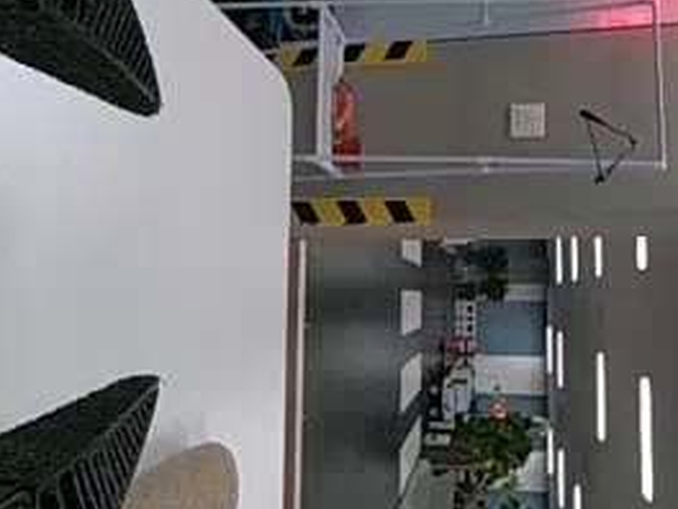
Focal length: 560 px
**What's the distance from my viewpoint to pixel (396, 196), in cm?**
210.4 cm

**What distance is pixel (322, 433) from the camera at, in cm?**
356.1 cm

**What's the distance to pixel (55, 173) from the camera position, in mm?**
299 mm

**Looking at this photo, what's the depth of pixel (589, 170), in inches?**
75.3 in

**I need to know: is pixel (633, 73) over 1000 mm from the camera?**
Yes

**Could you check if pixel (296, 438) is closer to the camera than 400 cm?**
Yes

